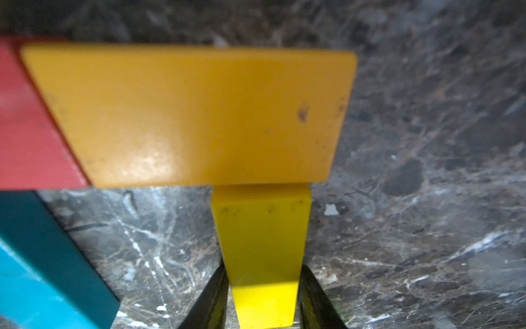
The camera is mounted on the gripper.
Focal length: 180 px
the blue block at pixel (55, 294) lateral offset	left: 8.0 cm
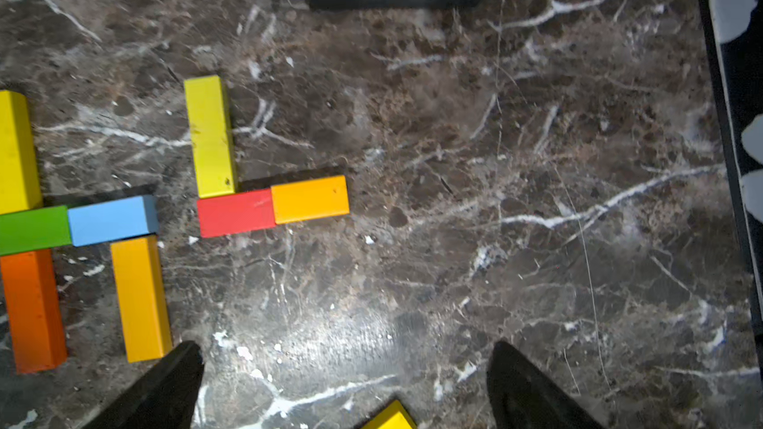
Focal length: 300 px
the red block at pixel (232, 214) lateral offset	left: 9.0 cm
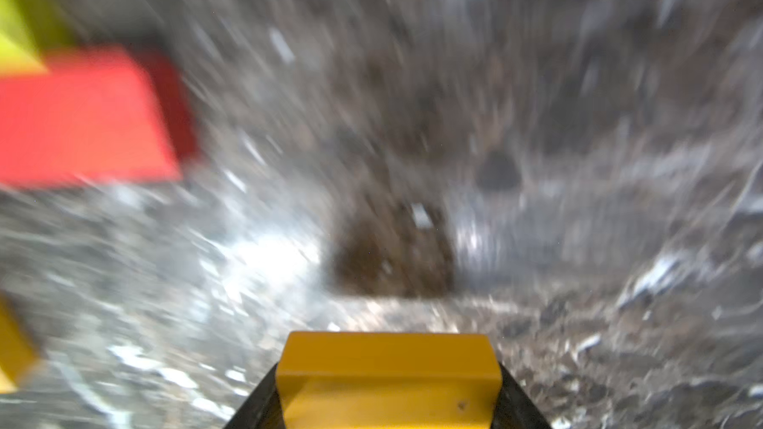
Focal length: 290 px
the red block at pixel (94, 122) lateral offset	left: 8.3 cm
